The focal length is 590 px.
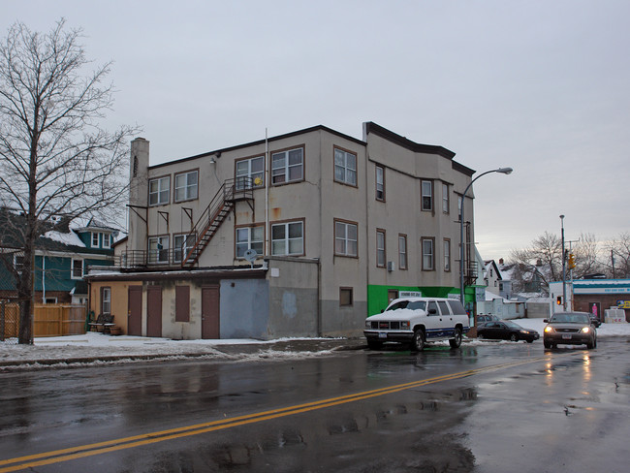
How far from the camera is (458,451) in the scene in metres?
6.36

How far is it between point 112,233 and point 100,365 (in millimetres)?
37809

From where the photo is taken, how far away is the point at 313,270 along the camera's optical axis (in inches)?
1059

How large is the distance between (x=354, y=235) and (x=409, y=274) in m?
5.41

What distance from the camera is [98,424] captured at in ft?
24.9

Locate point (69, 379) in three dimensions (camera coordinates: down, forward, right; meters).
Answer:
(3.08, 12.65, -5.29)

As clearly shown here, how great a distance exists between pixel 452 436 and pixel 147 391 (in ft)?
19.5

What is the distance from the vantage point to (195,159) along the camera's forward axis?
33.1 metres

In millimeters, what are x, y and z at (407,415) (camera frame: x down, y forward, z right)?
(2532, 8320, 1310)

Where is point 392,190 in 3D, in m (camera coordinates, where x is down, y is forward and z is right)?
(-2.51, 32.06, 4.20)

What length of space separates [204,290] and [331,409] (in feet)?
61.1

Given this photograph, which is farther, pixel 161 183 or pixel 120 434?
pixel 161 183

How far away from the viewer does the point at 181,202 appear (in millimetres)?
33625

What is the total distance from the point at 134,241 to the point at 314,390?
26987 millimetres

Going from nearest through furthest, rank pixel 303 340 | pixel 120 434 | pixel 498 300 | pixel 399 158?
1. pixel 120 434
2. pixel 303 340
3. pixel 399 158
4. pixel 498 300

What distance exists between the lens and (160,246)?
34.4 meters

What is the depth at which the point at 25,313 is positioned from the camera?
18453 millimetres

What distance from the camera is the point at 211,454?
6.08 m

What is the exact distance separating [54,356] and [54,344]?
4.54 m

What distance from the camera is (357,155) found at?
29.8 m

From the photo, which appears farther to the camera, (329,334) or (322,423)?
(329,334)

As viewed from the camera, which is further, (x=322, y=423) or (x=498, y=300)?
(x=498, y=300)

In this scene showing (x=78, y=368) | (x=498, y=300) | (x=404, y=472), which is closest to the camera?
(x=404, y=472)
